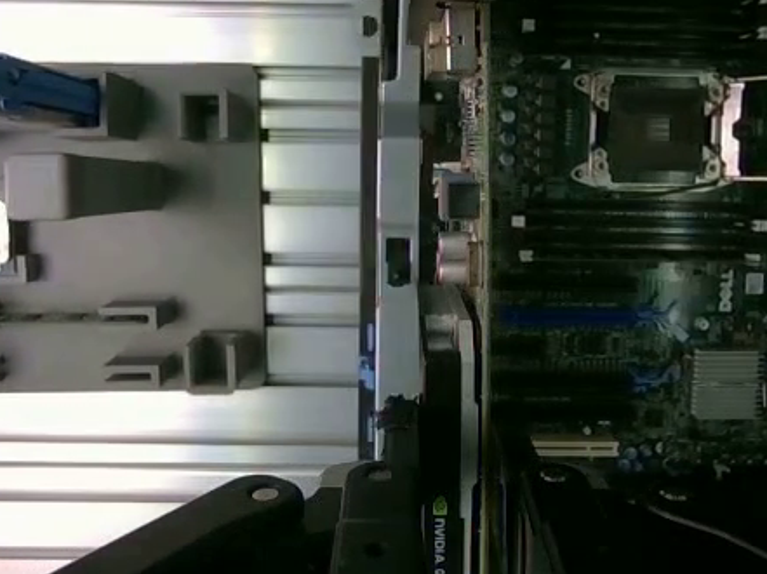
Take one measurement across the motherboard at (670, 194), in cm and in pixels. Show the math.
Real span ≈ 29.4 cm
Edges: (667, 471), (673, 4)
Apparent span = √((673 − 667)² + (471 − 4)²) = 467 px
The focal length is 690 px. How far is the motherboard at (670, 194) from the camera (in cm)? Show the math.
Depth = focal length × real span ÷ apparent span = 690 × 29.4 ÷ 467 = 43.4 cm
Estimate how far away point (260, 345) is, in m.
0.443
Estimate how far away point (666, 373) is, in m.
0.433
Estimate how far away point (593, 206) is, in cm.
42.5
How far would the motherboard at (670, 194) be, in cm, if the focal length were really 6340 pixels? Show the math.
Depth = focal length × real span ÷ apparent span = 6340 × 29.4 ÷ 467 = 399.1 cm
